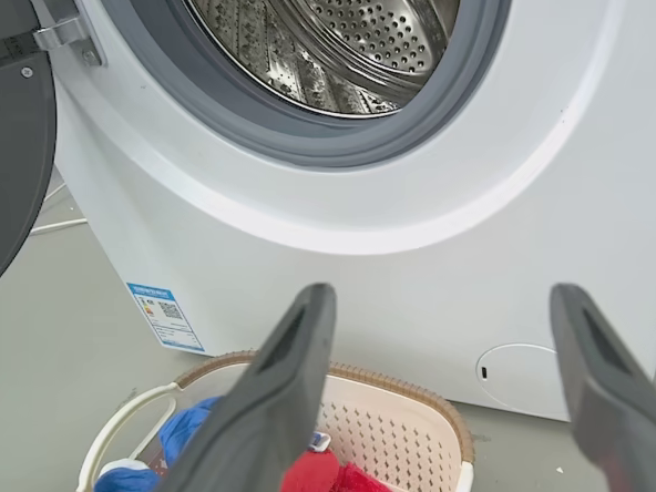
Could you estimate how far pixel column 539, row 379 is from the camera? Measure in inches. 20.5 inches.
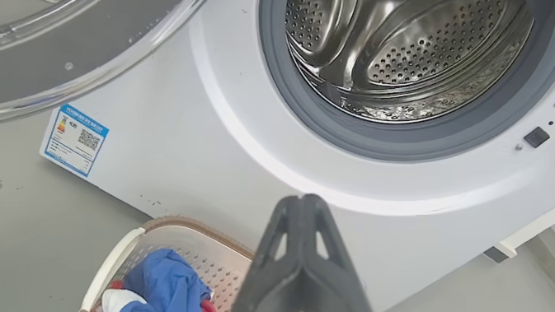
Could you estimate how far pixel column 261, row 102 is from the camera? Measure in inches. 20.6 inches.
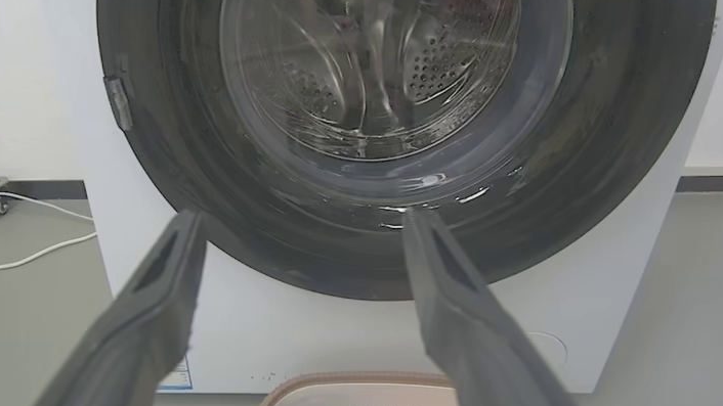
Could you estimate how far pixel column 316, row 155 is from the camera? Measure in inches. 21.1 inches.
